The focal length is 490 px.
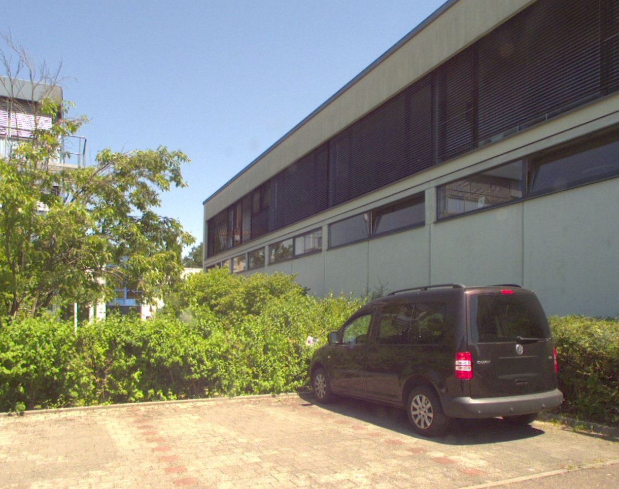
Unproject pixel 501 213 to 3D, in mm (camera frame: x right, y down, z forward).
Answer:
(4186, -629, 11590)

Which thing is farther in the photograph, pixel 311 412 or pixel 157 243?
pixel 157 243

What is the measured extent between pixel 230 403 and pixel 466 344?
4.17 m

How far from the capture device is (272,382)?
8.89 metres

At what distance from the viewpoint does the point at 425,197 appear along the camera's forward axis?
45.4 ft

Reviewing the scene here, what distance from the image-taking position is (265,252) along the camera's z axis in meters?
23.9

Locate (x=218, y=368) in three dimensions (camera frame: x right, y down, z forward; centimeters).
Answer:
(-167, 221, 858)

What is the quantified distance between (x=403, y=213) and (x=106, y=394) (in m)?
12.3

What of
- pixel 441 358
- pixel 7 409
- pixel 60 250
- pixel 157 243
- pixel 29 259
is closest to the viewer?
pixel 441 358

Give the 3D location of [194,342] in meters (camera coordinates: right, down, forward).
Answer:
(-2.07, 1.71, 8.42)

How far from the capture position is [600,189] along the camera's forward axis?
9619 mm

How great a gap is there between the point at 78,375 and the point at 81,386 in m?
0.26

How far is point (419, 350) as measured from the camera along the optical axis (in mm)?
6220

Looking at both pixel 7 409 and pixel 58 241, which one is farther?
pixel 58 241

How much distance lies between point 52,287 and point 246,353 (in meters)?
3.72

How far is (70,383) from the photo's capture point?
24.7ft

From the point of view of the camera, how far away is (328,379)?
326 inches

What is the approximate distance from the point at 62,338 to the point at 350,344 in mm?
4588

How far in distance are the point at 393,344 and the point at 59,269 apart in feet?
24.9

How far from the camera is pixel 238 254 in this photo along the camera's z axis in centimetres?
2766

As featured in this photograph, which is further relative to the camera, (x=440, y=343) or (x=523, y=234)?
(x=523, y=234)

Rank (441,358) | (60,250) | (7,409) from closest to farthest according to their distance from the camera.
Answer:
(441,358) < (7,409) < (60,250)

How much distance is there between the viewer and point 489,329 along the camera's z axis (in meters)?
7.02
